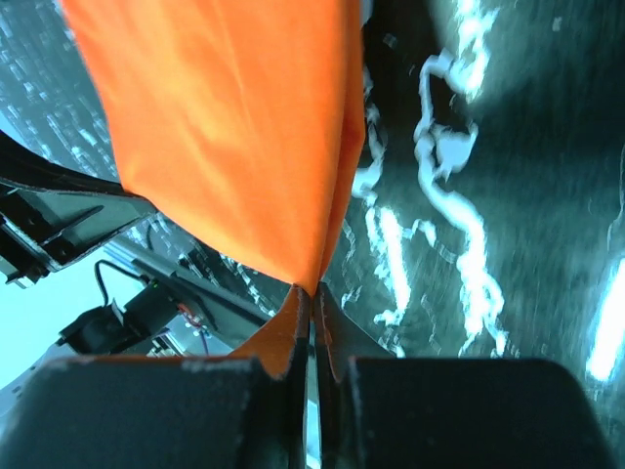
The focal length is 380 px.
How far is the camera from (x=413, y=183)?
0.520 feet

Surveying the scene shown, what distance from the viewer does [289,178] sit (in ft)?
0.566

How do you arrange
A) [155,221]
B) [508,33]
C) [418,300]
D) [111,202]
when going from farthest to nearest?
[155,221], [111,202], [418,300], [508,33]

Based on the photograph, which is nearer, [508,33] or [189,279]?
[508,33]

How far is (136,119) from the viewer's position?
0.249 m

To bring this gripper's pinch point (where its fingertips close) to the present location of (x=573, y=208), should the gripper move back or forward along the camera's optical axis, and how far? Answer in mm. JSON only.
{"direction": "back", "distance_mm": 26}

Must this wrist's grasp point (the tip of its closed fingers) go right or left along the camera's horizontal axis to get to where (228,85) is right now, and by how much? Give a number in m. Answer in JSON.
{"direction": "left", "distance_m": 0.039}

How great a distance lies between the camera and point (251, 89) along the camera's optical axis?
0.539 feet

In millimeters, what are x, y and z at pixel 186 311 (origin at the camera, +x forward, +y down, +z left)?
(570, 108, 195)

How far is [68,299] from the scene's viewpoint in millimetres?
772

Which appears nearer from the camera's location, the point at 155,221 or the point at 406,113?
the point at 406,113

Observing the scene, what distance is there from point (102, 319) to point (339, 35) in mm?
517

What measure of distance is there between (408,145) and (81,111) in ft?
1.122

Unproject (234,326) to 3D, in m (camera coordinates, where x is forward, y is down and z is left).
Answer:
(0.485, 0.112, 0.103)

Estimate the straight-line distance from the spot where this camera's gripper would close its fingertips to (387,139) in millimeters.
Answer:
66

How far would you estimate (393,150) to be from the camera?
155 millimetres

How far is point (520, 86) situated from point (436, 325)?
0.139 metres

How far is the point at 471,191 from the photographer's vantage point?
0.144 meters

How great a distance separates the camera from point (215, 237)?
0.233m

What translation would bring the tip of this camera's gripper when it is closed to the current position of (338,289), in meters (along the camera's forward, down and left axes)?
(0.109, 0.015, -0.017)

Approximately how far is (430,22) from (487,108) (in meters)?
0.032

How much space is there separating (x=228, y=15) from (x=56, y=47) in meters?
0.237

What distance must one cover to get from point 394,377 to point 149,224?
46.7 cm

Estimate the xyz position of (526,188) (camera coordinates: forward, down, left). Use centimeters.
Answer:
(12.9, -1.7, -7.1)

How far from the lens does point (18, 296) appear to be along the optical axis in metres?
0.709

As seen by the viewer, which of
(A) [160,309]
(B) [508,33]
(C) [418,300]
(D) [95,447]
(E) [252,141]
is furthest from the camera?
(A) [160,309]

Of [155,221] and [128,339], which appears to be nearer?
[155,221]
